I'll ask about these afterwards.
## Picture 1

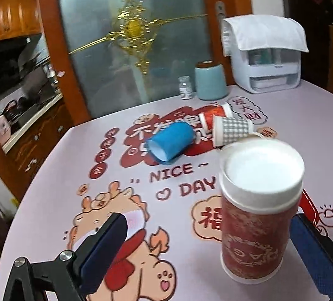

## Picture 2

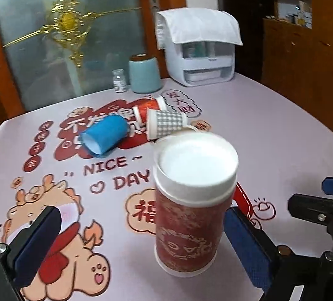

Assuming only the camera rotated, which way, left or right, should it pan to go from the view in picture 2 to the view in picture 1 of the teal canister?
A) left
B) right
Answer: A
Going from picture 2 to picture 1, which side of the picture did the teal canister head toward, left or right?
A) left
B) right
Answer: B
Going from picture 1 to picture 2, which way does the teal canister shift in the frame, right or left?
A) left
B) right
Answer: A
